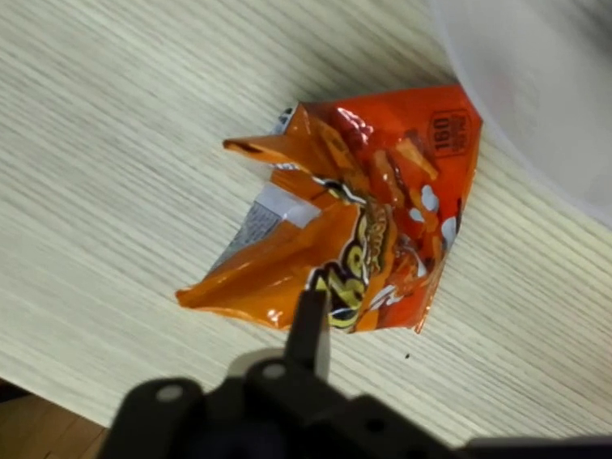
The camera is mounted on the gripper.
**Question:** Given the spot at pixel (132, 149) and the spot at pixel (28, 425), return the one farther from the camera.
**Answer:** spot at pixel (28, 425)

**Question:** How far from the camera would you say the spot at pixel (604, 386) is? Give it in centimetres. Just the number.
**Answer:** 28.4

**Question:** Note to self: check how much farther the spot at pixel (496, 264) is from the camera than the spot at pixel (373, 167). Give it in centimetres. Just the number.
**Answer:** 5.8

